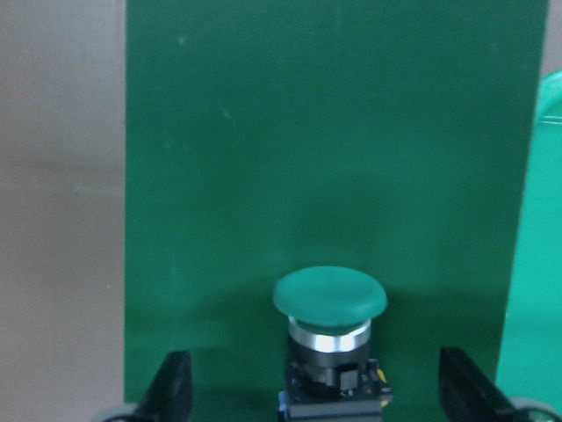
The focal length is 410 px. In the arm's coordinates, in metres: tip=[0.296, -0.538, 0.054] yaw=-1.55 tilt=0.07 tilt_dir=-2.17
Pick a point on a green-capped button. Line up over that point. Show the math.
Green-capped button: pixel (322, 296)
Spot straight below the gripper: (313, 360)
Error right in the image: about 0.001 m
Error up in the image: about 0.034 m
Image right, in the arm's axes = (cos(yaw), sin(yaw)) = (cos(-1.55), sin(-1.55)) = (0.021, -1.000)
Image up, in the arm's axes = (-sin(yaw), cos(yaw)) = (1.000, 0.021)
Move = error right * image right + error up * image up = 0.001 * (0.021, -1.000) + 0.034 * (1.000, 0.021) = (0.034, 0.000) m
Goal = tip + move = (0.296, -0.538) + (0.034, 0.000) = (0.330, -0.538) m
Length of the move = sqrt(0.034^2 + 0.000^2) = 0.034 m
Already lined up (within 0.02 m)? 0.034 >= 0.02, so no
